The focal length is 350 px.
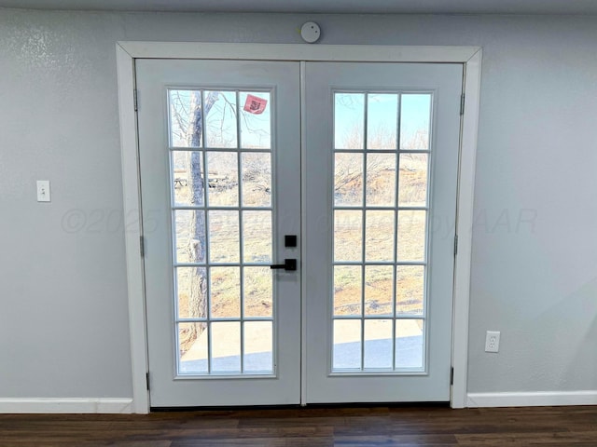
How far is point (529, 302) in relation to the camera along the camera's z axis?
2.03m

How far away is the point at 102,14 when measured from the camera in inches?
70.9

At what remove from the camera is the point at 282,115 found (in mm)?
1874

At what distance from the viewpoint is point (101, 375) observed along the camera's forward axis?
2008mm

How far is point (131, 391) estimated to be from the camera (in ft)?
6.63

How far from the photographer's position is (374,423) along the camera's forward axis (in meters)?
1.93

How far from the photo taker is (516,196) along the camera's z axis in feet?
6.43

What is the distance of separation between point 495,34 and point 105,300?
2.60 metres

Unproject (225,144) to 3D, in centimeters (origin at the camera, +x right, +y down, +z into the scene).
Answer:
(-40, -43, 189)

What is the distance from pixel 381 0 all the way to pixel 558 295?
1903mm

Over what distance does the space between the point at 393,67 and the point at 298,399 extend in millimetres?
1958

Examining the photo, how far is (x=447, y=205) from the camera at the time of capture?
6.40 ft

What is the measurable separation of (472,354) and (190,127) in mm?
2074

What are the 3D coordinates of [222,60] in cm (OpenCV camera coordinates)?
(-40, -86, 183)

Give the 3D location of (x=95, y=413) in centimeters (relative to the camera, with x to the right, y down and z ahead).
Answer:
(-118, 111, 202)

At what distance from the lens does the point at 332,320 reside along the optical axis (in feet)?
6.61

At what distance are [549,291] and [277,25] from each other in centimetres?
214

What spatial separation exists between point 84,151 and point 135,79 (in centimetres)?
48
